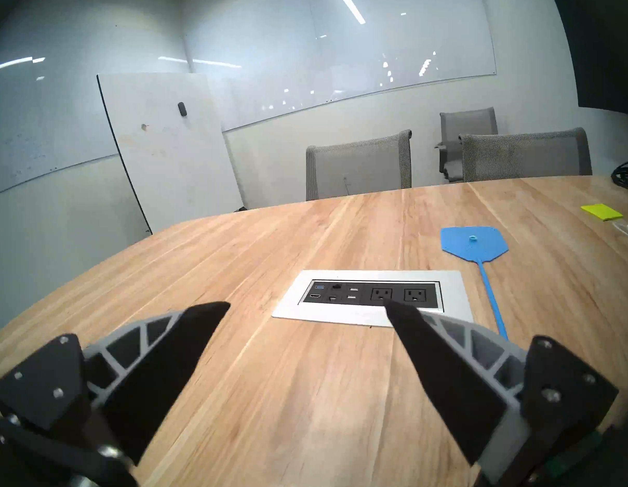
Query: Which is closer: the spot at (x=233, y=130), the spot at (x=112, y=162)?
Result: The spot at (x=112, y=162)
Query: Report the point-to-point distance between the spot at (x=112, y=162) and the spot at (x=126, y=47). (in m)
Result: 1.13 meters
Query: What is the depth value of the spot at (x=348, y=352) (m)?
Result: 0.26 meters
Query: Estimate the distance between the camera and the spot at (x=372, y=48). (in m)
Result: 2.02 meters
